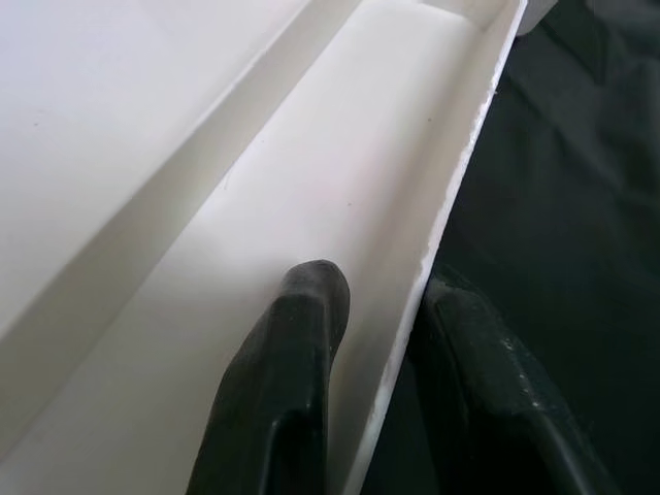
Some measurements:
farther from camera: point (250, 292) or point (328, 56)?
point (328, 56)

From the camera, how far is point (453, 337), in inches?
2.6

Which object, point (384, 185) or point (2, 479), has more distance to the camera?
point (384, 185)

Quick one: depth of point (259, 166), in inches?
5.9

